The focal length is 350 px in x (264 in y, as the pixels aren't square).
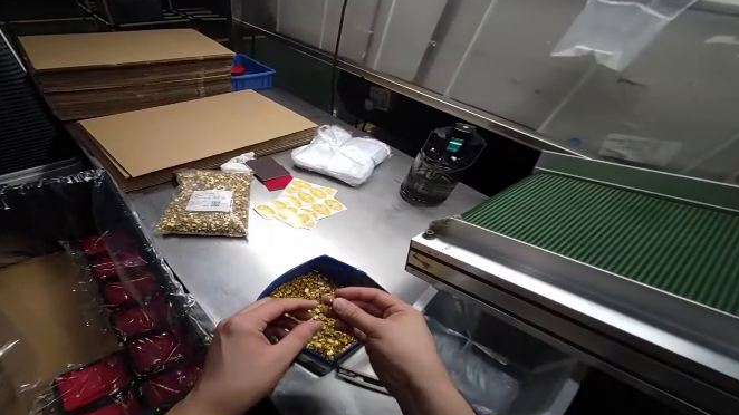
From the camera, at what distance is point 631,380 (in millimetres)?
386

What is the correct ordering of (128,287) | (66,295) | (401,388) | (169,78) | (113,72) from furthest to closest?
(169,78) > (113,72) > (66,295) > (128,287) > (401,388)

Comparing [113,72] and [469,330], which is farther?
[113,72]

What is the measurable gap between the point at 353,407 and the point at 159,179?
2.116ft

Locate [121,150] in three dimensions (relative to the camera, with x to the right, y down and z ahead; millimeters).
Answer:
(-530, -167, 663)

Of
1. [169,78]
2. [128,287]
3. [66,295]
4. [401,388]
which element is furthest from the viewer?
[169,78]

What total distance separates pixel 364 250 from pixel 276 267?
0.183 meters

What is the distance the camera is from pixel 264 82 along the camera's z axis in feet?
3.726

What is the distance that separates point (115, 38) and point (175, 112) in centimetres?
34.4

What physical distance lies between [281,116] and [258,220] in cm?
44.2

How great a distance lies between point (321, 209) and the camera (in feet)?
2.384

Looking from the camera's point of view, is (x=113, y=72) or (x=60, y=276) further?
(x=113, y=72)

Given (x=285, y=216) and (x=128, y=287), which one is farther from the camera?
(x=285, y=216)

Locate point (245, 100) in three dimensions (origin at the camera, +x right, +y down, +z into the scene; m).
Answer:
(-0.362, -0.419, 0.982)

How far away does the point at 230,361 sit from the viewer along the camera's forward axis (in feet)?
0.851

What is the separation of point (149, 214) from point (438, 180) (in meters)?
0.601

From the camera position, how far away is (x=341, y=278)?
52.5 centimetres

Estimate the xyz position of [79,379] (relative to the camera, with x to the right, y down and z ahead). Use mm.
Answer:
(-423, 338, 421)

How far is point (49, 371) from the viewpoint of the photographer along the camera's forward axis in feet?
1.392

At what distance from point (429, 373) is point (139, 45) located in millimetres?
1167

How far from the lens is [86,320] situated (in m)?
0.490

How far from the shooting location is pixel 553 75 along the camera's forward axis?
689 mm

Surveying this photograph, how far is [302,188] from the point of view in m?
0.765
